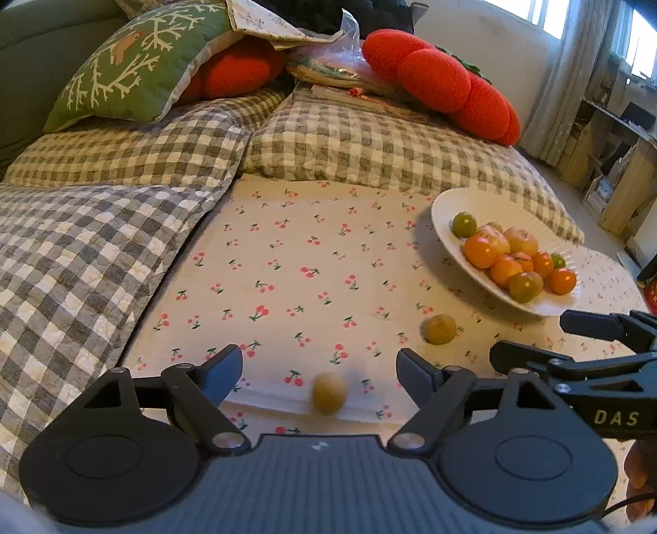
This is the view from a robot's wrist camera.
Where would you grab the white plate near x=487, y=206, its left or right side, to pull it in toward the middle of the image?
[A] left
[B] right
A
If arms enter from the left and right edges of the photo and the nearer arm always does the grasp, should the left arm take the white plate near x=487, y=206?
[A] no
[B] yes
A
